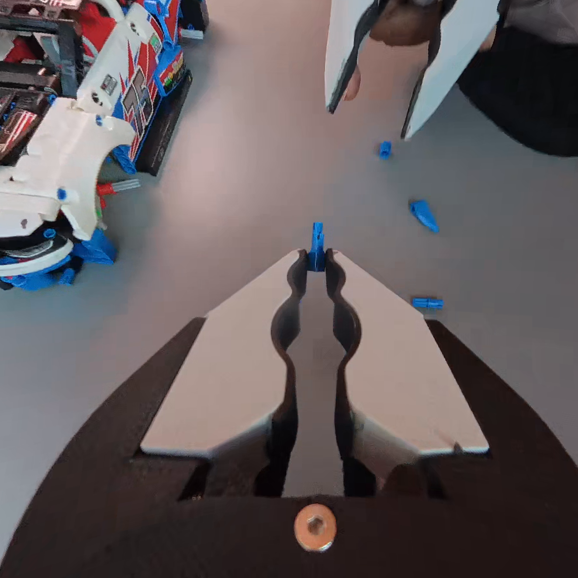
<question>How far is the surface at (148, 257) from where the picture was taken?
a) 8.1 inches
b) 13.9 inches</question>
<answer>a)</answer>
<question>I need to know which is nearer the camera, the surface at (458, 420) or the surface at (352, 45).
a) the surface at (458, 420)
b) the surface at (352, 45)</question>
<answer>a)</answer>
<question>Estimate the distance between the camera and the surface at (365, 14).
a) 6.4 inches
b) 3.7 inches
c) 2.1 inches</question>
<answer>a)</answer>
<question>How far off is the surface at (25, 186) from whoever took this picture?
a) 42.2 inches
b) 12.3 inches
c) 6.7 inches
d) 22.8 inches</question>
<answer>c)</answer>
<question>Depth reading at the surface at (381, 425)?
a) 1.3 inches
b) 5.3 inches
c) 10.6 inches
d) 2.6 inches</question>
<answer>d)</answer>
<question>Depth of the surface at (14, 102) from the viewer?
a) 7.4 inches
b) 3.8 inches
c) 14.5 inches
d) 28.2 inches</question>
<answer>a)</answer>
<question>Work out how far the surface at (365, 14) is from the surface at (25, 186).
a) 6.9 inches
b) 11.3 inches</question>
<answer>a)</answer>
